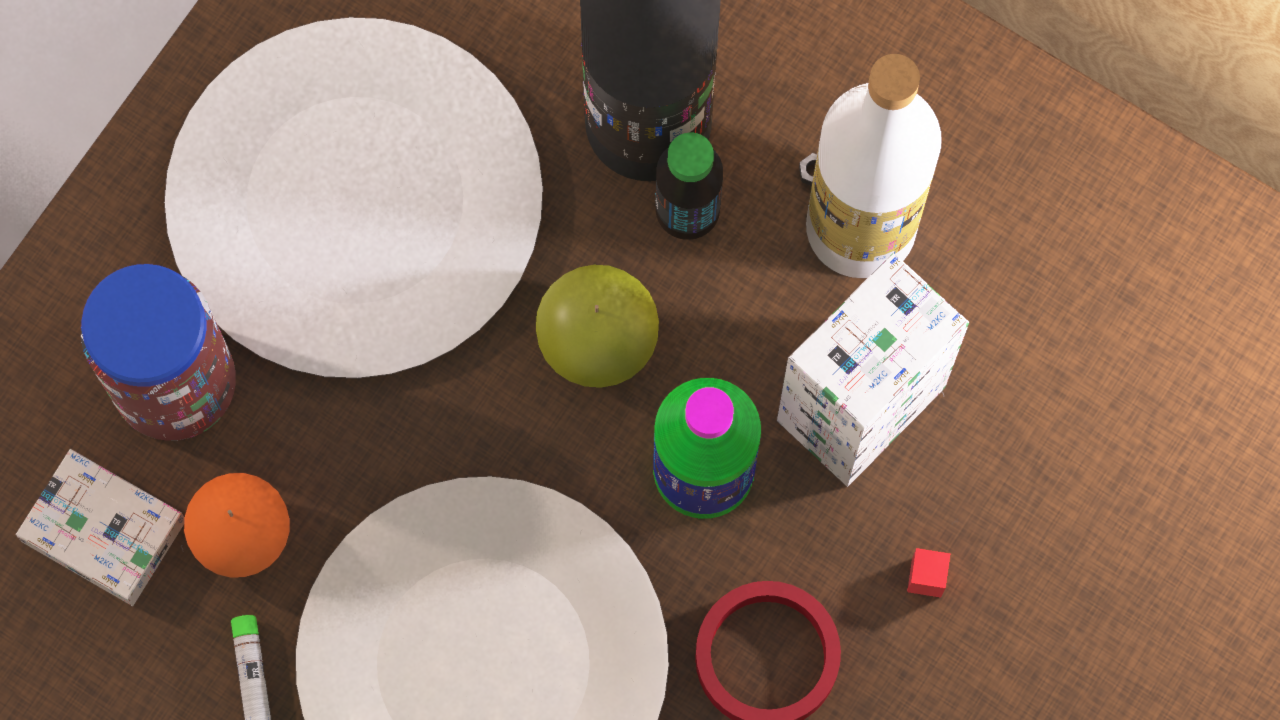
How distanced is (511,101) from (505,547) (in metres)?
0.312

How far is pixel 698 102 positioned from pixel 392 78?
0.808 ft

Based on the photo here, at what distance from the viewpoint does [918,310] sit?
209.4cm

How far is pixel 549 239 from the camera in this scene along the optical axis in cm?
228.0

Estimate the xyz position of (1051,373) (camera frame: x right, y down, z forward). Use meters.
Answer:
(0.280, 0.009, 2.257)

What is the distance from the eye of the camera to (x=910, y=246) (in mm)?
2261

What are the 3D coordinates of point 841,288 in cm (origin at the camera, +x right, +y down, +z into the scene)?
(13.8, -4.9, 227.2)

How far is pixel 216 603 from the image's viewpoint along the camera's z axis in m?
2.215

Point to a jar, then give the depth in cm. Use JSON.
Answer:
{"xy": [158, 352], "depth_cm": 210.1}

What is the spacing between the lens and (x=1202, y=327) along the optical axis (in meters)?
2.265

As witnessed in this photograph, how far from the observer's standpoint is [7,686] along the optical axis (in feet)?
7.219

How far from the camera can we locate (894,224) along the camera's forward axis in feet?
7.089

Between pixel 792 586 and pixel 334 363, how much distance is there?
344mm

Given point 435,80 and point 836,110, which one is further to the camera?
point 435,80

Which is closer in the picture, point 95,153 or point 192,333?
point 192,333

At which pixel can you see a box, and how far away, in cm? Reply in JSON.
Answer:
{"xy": [870, 369], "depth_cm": 208.4}

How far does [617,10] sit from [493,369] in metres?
0.319

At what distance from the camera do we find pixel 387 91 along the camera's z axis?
7.549 ft
